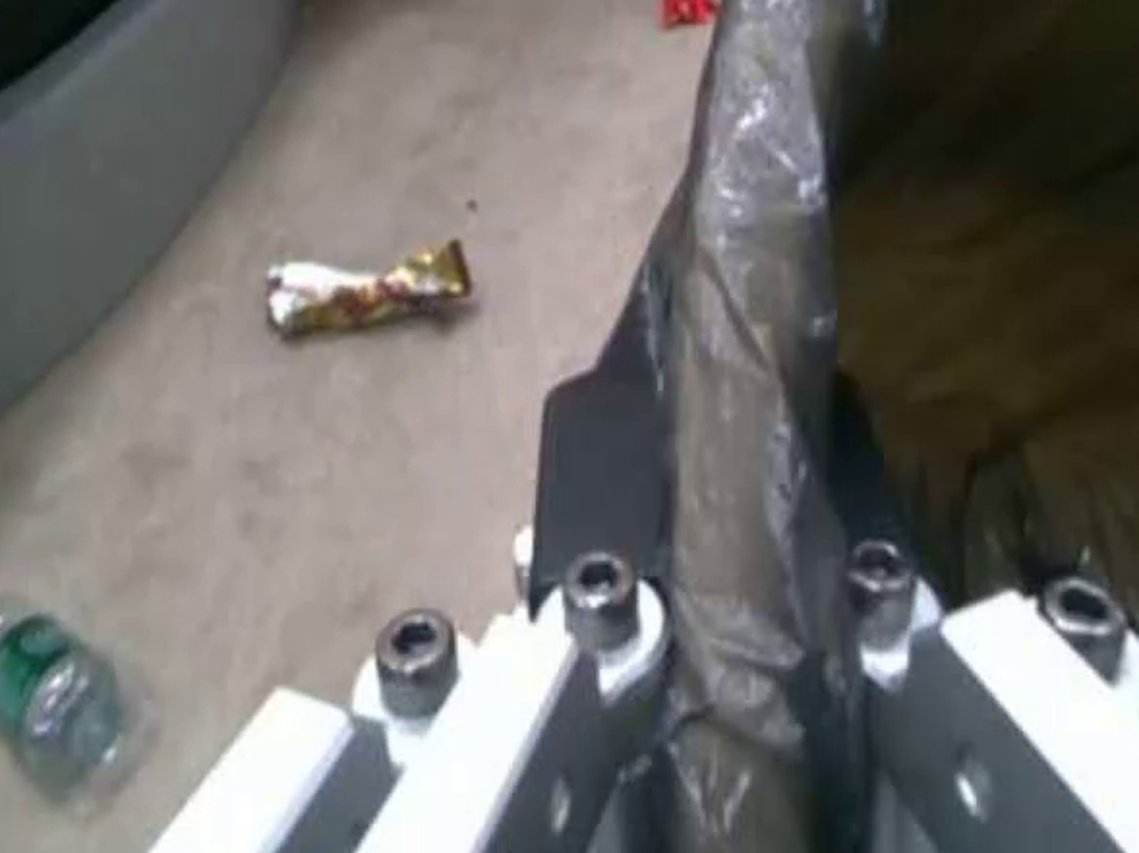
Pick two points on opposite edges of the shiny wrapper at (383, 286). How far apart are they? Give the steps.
Real size ≈ 18.4 cm
Opposite edges: (267, 302), (468, 275)
Size in pixels = sqrt((468 - 267)^2 + (302 - 275)^2) = 203 px
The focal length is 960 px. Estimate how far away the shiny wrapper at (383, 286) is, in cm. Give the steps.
Depth = focal length * real size / size in pixels = 960 * 18.4 / 203 = 87.0 cm
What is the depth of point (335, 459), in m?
0.77
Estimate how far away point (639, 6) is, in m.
1.39
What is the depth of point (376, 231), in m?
1.02
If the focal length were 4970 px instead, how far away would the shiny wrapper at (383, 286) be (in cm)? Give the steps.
Depth = focal length * real size / size in pixels = 4970 * 18.4 / 203 = 450.5 cm
